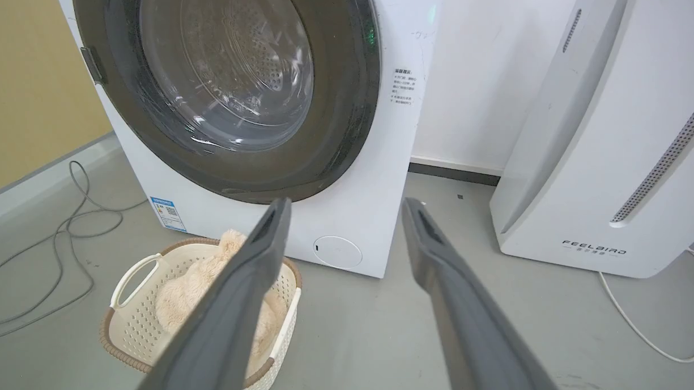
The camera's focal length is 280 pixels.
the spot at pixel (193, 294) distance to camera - 481 mm
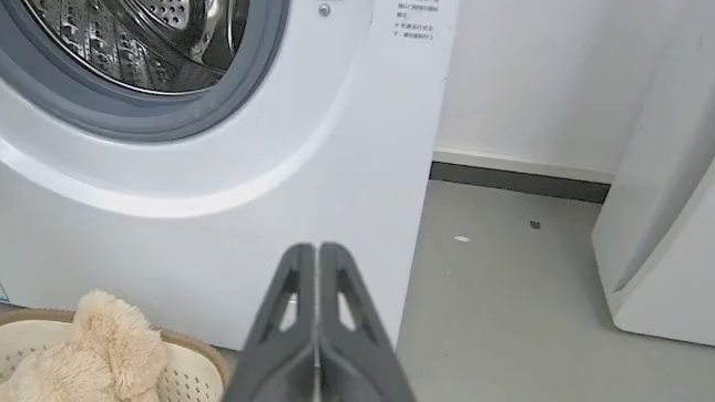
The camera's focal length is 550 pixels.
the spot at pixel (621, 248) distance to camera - 797 mm
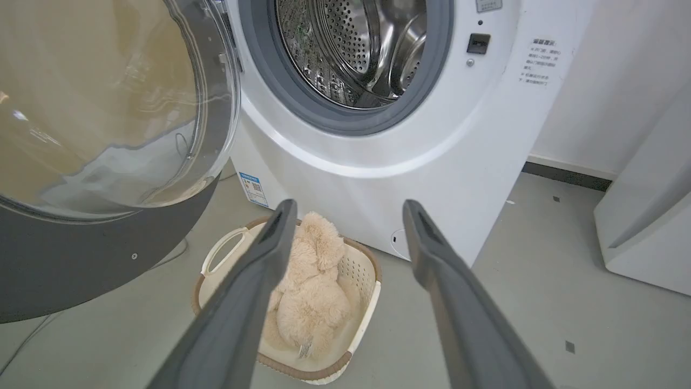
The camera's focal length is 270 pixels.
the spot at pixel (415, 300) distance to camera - 568 mm
